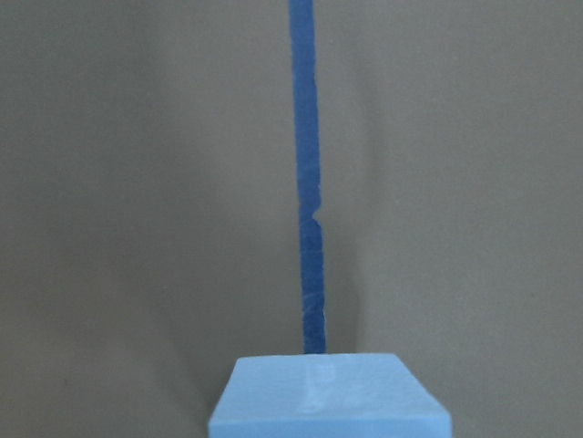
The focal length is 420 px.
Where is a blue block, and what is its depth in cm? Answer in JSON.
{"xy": [306, 396], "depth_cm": 11.2}
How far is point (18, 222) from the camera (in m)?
0.174
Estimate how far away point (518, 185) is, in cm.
17.5
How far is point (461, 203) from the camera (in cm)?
17.5
